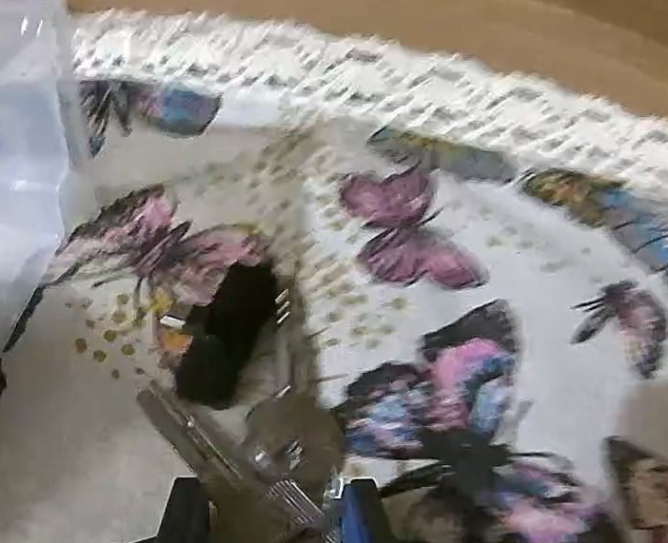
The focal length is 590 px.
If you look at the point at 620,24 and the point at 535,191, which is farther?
the point at 620,24

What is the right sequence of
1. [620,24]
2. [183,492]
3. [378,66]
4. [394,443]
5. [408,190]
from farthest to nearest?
[620,24] > [378,66] > [408,190] > [394,443] > [183,492]

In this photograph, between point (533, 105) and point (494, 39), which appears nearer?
point (533, 105)

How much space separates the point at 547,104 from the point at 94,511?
0.210m

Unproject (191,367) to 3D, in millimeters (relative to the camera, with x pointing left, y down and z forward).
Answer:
(35, 23, 140)

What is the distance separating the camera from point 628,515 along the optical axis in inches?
5.18

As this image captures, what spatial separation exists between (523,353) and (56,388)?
127mm

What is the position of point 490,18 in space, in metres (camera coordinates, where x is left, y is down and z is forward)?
(-0.081, -0.130, 0.273)

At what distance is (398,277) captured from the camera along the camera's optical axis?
173mm

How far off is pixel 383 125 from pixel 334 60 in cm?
3.2

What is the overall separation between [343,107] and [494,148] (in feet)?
0.193

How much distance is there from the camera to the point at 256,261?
17.0 centimetres

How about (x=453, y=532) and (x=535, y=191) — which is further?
(x=535, y=191)

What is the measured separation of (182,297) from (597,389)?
12.1cm

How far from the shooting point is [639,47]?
0.264 meters

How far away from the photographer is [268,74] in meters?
0.220

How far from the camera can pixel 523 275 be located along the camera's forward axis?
0.180 m

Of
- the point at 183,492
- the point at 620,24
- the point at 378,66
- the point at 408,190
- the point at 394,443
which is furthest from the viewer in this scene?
the point at 620,24

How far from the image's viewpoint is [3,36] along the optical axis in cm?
12.4

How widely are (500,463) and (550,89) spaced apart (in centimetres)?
15.2

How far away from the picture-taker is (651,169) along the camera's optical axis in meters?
0.214

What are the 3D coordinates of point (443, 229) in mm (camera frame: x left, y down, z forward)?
(-36, -14, 189)

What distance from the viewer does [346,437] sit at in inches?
5.44
